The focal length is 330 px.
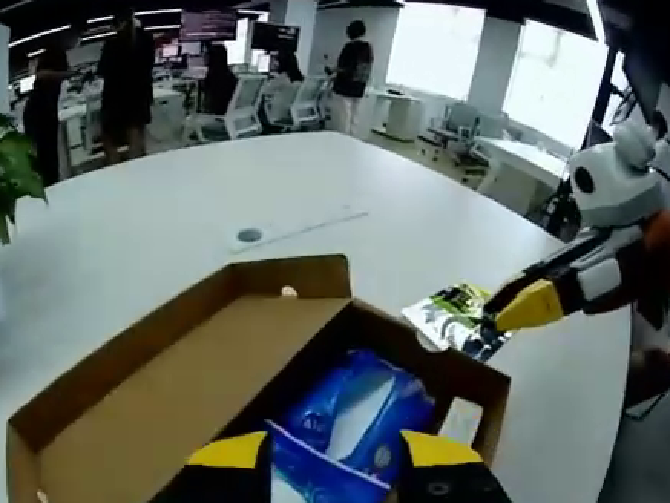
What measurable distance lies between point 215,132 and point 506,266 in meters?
2.52

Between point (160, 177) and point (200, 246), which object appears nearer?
point (200, 246)

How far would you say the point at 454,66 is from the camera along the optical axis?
4.47 metres

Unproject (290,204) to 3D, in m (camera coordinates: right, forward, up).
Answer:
(-0.085, 0.616, 0.091)

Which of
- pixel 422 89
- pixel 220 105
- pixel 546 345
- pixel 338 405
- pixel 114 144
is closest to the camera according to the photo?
pixel 338 405

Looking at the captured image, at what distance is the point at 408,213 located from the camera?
661mm

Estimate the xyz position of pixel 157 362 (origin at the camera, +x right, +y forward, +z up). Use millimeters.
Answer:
(-166, 256, -98)

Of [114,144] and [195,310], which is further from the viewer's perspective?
[114,144]

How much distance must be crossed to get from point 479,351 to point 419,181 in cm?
59.3

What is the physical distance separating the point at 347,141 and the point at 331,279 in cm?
94.0

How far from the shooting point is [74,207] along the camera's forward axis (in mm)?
538

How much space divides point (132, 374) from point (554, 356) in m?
0.52

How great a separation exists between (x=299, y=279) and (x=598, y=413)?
1.385 feet

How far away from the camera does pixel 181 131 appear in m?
2.73

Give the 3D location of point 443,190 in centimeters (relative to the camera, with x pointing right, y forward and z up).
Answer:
(29.1, 83.3, 16.9)

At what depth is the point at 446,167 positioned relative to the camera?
3.95 m

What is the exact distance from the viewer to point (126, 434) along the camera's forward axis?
16.6cm

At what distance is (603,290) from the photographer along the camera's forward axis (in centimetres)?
15.7

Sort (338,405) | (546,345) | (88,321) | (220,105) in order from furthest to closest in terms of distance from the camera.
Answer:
1. (220,105)
2. (546,345)
3. (88,321)
4. (338,405)

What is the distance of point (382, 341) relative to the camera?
0.878 feet

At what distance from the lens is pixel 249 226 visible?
1.743 feet

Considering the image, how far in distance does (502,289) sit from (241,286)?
0.27 metres

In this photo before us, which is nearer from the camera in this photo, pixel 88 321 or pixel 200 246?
pixel 88 321
